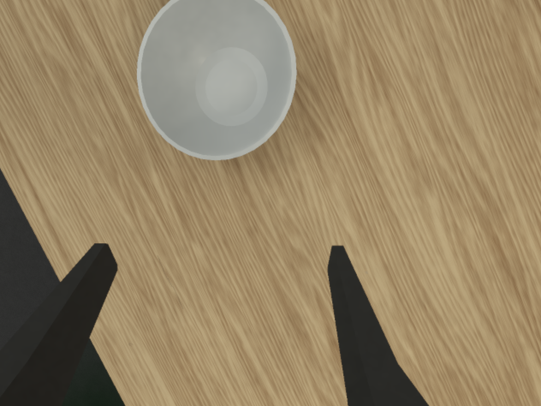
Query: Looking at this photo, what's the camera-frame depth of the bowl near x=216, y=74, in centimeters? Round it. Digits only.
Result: 25
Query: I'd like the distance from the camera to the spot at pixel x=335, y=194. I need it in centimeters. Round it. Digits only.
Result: 25
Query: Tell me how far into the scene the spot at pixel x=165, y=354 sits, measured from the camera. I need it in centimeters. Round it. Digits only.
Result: 31
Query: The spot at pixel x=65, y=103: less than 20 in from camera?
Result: Yes.
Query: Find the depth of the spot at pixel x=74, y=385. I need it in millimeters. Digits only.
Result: 1445
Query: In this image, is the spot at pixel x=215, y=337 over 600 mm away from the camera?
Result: No.
